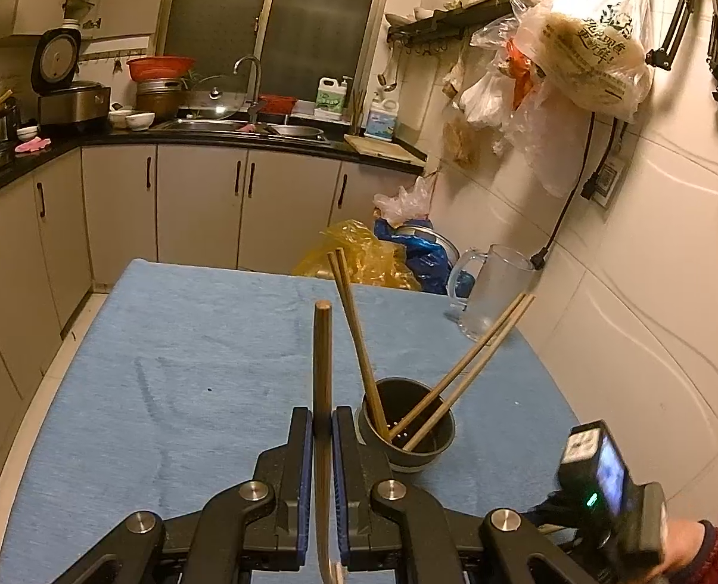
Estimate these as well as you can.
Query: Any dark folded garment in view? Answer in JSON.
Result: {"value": false}
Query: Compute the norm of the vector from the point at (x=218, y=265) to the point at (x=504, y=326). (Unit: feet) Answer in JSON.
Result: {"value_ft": 4.7}
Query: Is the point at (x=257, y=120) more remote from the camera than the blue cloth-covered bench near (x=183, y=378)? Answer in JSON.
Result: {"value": true}
